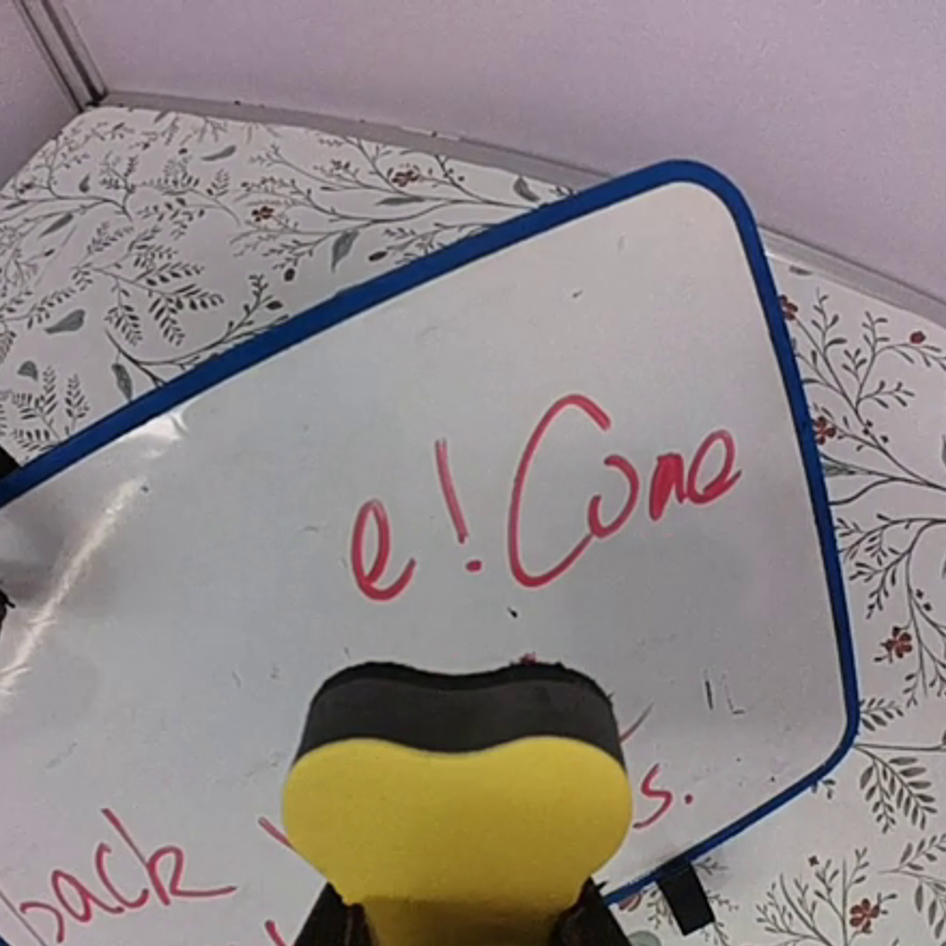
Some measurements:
the whiteboard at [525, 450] L/R of the jaws:
right
the whiteboard ahead of fingertips along the approach axis (m):
0.097
